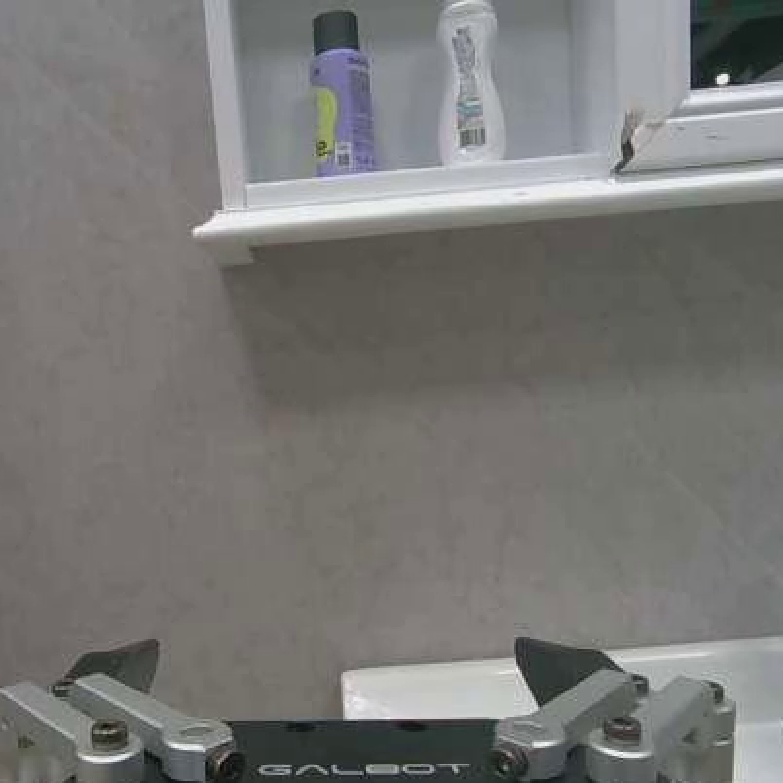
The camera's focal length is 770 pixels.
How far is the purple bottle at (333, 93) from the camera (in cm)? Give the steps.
Physical size ~ 4.1 cm
Opposite edges: (313, 95), (370, 91)
Size in the image = sqrt((370 - 313)**2 + (95 - 91)**2) = 57 px
Depth = focal length * physical size / size in the image = 770 * 4.1 / 57 = 55.4 cm
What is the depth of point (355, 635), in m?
0.693
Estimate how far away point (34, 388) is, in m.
0.671
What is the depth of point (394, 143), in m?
0.627
